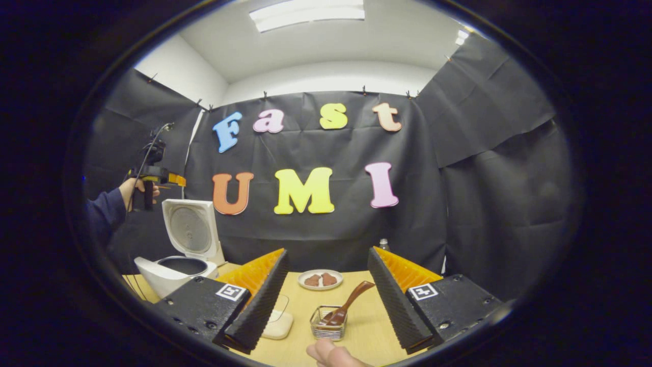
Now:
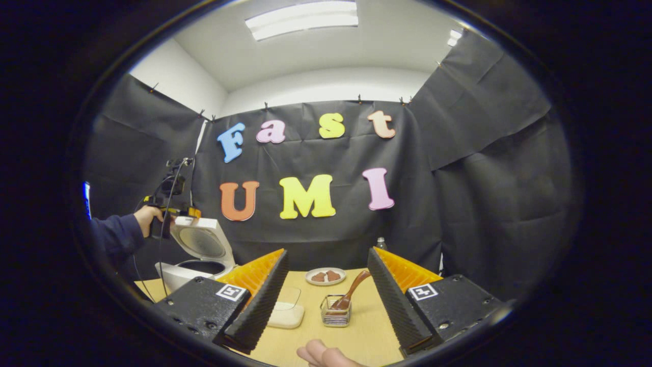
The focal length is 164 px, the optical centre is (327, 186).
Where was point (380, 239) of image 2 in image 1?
[383, 241]
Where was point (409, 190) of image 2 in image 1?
[414, 188]
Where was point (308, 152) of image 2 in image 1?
[307, 143]
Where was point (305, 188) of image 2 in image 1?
[303, 182]
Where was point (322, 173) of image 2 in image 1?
[321, 165]
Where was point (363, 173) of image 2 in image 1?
[366, 168]
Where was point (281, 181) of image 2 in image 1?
[277, 173]
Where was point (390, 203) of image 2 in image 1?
[394, 200]
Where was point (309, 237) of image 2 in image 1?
[305, 235]
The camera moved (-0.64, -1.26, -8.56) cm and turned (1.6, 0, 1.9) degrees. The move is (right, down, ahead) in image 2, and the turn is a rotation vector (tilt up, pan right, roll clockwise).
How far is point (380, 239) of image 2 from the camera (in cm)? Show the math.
Match in image 1: (383, 241)
Lens distortion: too large to triangulate
Depth ≈ 67.7 cm
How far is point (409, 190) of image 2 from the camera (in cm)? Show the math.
Match in image 1: (414, 188)
Lens distortion: too large to triangulate
Depth ≈ 100.4 cm
